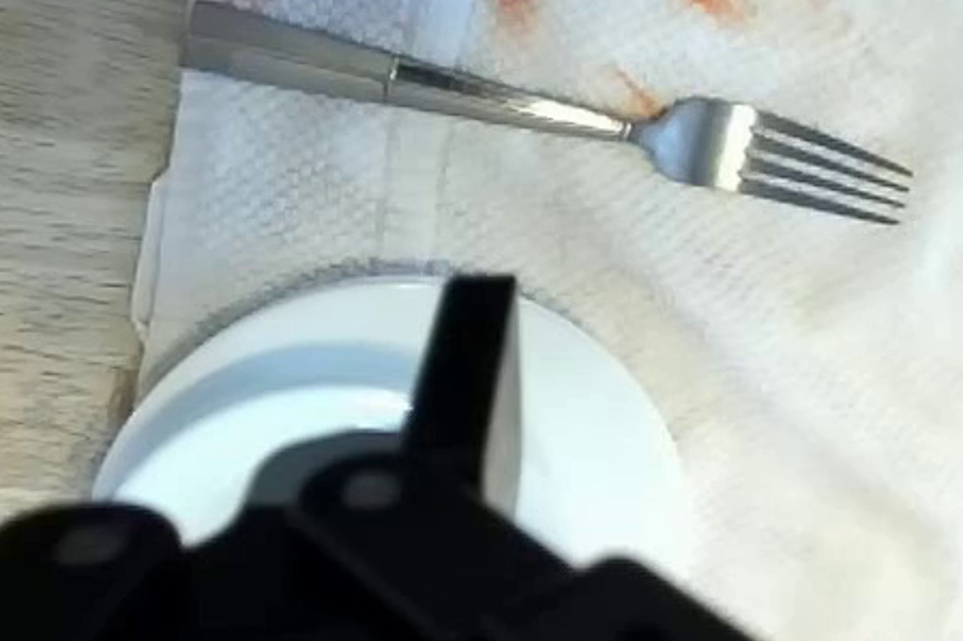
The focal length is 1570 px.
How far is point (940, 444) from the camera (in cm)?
50.1
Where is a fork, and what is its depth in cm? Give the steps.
Location: (721, 146)
Opposite edges: (187, 31), (908, 184)
Size in the image = √((908 − 187)² + (184 − 31)²) = 737 px
Real size ≈ 21.0 cm
Distance = focal length × real size / size in the image = 1570 × 21.0 / 737 = 44.7 cm
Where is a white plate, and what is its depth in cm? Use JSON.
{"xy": [292, 376], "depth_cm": 41.6}
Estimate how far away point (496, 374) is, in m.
0.137
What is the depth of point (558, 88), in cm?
44.5
